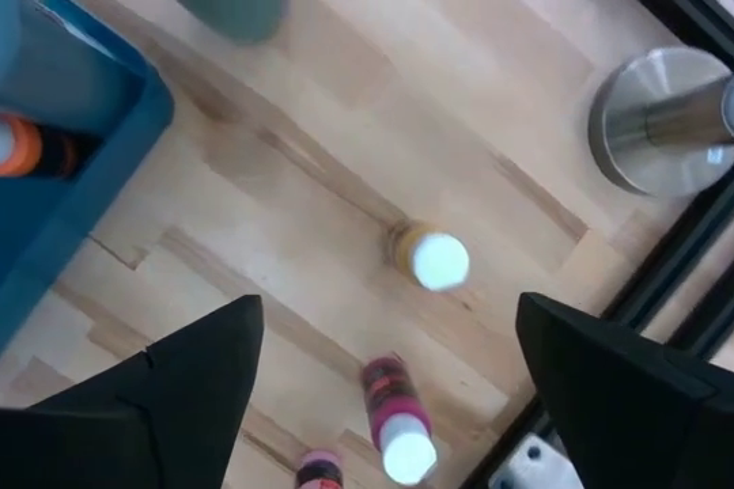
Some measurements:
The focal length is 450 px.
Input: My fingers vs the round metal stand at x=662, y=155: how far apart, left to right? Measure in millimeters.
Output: Close to 192 millimeters right.
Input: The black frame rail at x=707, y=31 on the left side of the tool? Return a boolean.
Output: false
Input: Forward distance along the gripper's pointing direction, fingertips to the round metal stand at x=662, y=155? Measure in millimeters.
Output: Close to 201 millimeters.
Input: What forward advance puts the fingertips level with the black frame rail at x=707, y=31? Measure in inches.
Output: Estimated 8.9 inches.
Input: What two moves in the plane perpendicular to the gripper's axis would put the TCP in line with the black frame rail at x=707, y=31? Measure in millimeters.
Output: It's 220 millimeters right and 83 millimeters up.
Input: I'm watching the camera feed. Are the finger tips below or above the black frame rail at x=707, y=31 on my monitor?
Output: The finger tips appear below the black frame rail at x=707, y=31 in the image.
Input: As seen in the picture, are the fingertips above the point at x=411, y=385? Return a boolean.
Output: True.
